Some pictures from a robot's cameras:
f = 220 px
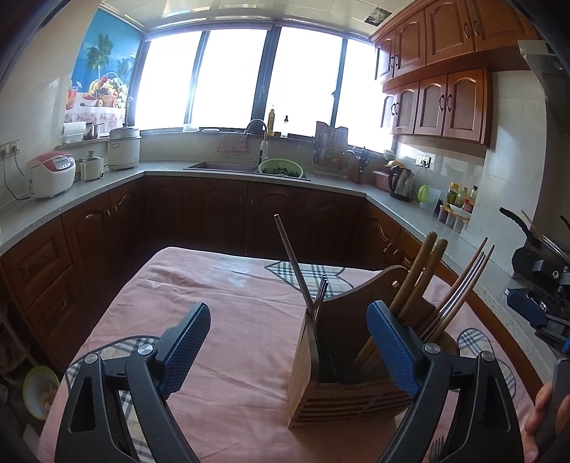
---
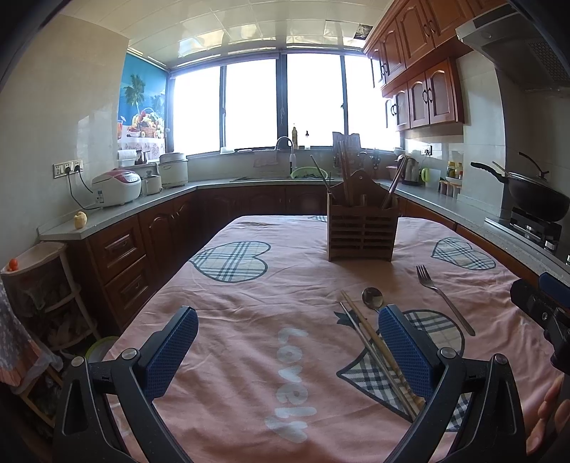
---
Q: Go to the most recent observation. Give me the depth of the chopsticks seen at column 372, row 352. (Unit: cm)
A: 22.5 centimeters.
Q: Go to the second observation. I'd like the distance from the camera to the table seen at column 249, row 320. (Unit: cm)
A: 28.6 centimeters.
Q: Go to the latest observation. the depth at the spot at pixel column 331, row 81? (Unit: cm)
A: 187.1 centimeters.
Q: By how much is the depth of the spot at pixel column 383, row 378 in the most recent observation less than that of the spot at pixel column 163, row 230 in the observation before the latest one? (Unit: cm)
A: 115.6 centimeters.
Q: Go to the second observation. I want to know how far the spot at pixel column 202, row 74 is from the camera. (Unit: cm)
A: 192.9 centimeters.
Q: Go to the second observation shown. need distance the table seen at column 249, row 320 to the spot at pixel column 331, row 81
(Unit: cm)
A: 240.4 centimeters.
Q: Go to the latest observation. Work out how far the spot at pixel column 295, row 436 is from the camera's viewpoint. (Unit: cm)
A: 13.8 centimeters.
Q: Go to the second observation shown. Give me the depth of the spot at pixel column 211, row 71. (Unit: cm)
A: 190.8 centimeters.
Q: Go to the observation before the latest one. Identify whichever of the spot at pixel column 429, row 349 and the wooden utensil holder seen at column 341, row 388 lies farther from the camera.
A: The wooden utensil holder seen at column 341, row 388.
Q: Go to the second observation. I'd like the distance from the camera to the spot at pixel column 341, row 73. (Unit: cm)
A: 181.3 centimeters.
